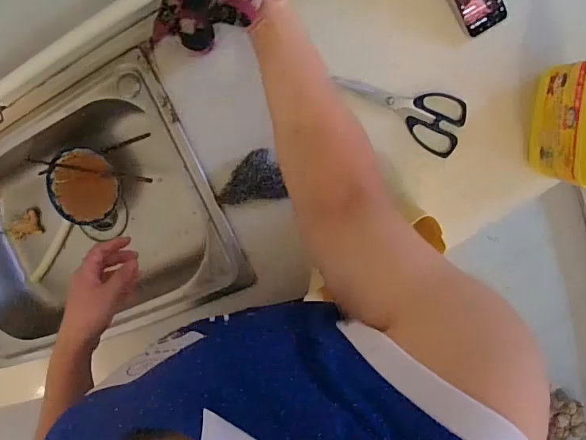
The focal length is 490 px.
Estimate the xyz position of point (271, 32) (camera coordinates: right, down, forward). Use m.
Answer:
(-0.017, -0.192, 0.480)

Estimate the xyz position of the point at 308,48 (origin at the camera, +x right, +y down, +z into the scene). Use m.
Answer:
(0.020, -0.169, 0.472)

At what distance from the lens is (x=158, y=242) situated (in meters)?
0.869

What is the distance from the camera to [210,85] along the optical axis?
659 mm

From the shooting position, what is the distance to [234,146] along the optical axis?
26.78 inches

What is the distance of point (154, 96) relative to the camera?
66.1cm

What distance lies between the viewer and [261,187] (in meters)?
0.664

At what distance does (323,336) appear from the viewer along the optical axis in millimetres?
308

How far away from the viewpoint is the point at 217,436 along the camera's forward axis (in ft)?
0.768

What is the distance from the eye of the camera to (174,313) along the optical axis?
2.324 feet

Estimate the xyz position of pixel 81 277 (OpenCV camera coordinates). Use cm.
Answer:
(-23.7, 7.1, 51.9)

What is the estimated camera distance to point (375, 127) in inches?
26.00
